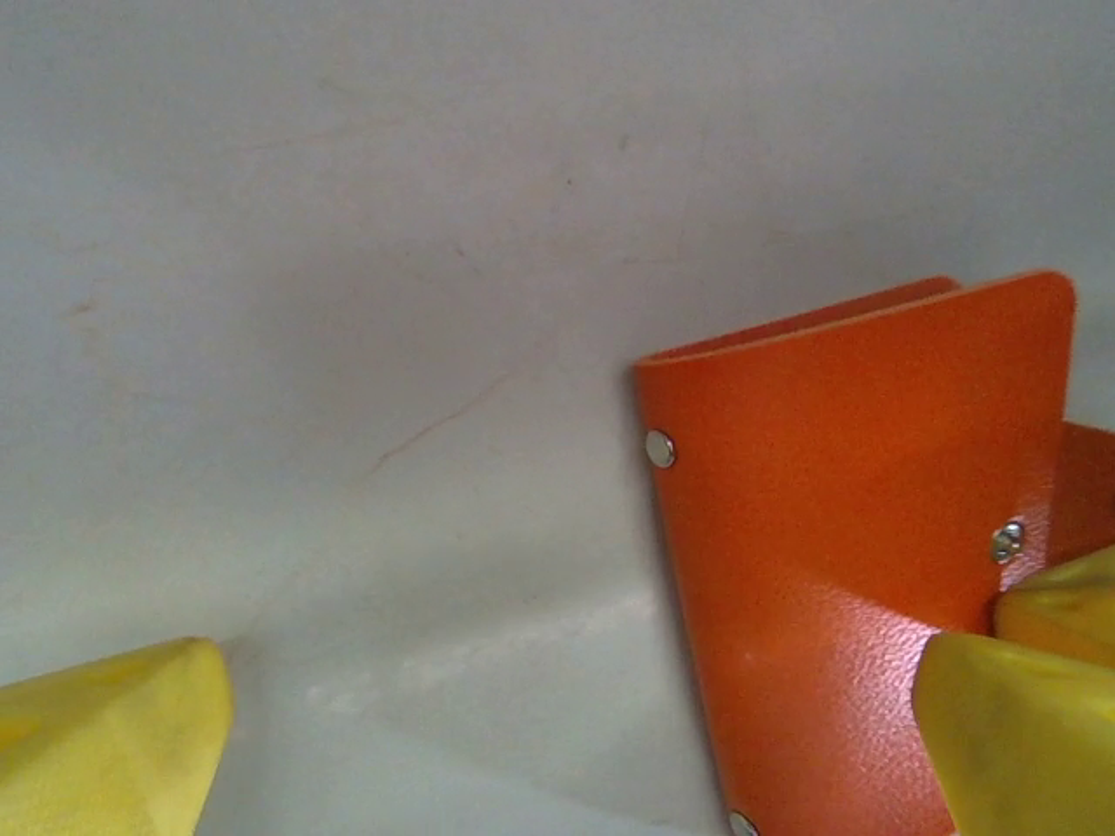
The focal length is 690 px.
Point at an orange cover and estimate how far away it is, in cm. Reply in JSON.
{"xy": [861, 439], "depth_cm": 11.0}
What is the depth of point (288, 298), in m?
0.10
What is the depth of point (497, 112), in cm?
10.3
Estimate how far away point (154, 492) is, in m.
0.10
